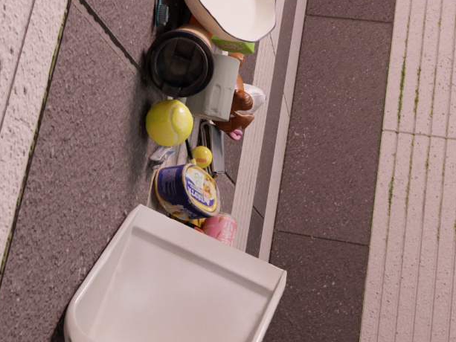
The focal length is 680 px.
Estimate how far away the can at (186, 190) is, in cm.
106.3
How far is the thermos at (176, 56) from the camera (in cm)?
94.9
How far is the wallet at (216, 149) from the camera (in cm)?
132.7
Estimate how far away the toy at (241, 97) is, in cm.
127.1
